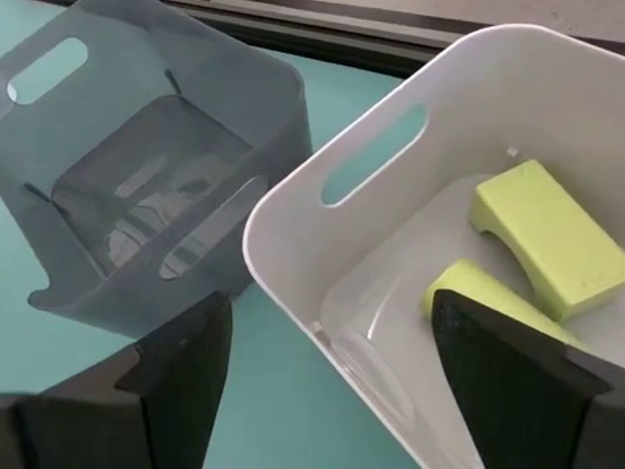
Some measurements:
Should a rope on the white bin near (526,94) be pulled leftwards to centre it in the frame?
yes
Suppose the photo fades out column by column, beginning on the right. Is the yellow-green block near (579,266) gone before the middle of the picture?
yes
